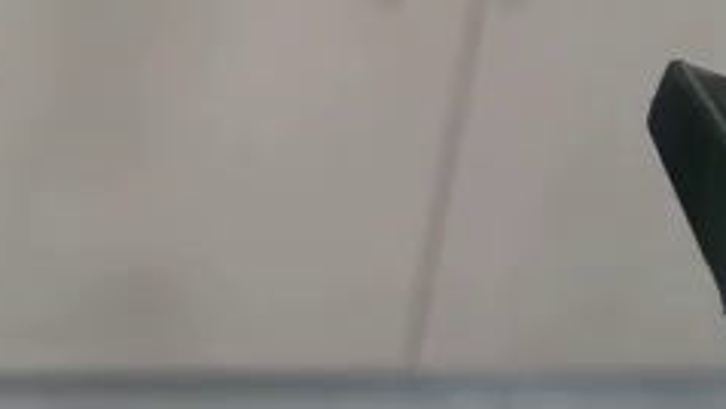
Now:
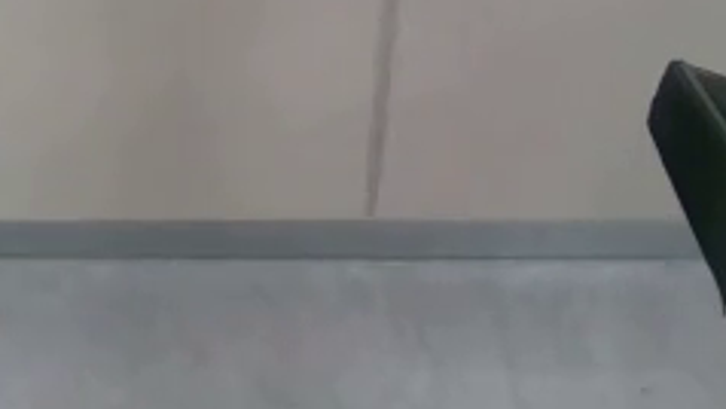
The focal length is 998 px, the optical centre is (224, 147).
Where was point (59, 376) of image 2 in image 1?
out of view
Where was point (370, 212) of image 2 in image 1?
[415, 360]
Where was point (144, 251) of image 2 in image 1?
[191, 394]
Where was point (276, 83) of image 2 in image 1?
[334, 266]
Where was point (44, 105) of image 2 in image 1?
[121, 282]
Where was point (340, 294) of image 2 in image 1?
out of view
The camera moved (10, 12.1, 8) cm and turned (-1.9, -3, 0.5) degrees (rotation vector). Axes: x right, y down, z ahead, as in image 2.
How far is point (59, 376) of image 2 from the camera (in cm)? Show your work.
In image 1: out of view, so can't triangulate
Depth by eye ≈ 89.2 cm
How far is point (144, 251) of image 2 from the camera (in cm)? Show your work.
In image 1: (191, 394)
Lens distortion: small
Corrected for the turn = (191, 394) rotated by (1.9, 3, -0.5) degrees = (245, 359)
Disparity in y = 359 − 251 = 108 px
Pixels from centre = 359 − 147 = 212 px
Depth = (focal length × move down − pixels from centre × move ahead) ÷ disparity = (998 × 12.1 − 212 × 8) ÷ 108 = (12075.8 − 1696) ÷ 108 = 10379.8 ÷ 108 = 96.1 cm
